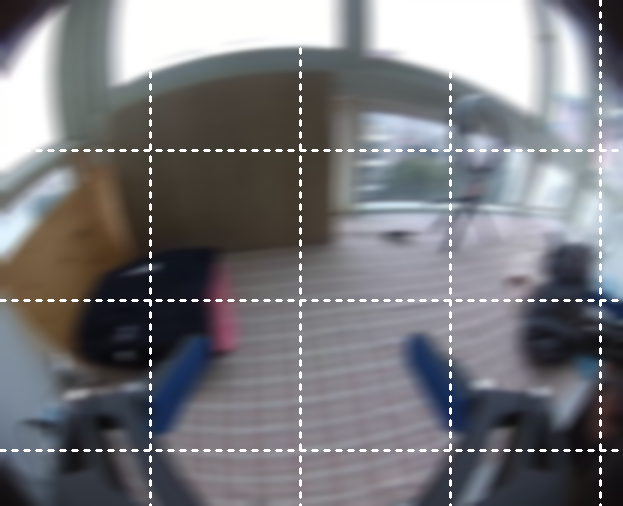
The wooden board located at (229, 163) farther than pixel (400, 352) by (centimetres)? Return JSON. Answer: {"value_cm": 10.3}
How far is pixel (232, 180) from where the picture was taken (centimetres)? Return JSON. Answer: {"value_cm": 47.4}
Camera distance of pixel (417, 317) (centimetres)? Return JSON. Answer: {"value_cm": 40.8}
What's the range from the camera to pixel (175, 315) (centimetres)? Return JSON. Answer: {"value_cm": 31.7}
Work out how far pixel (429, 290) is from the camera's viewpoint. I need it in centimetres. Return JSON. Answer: {"value_cm": 45.8}
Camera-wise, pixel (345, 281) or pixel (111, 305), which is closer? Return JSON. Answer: {"value": "pixel (111, 305)"}
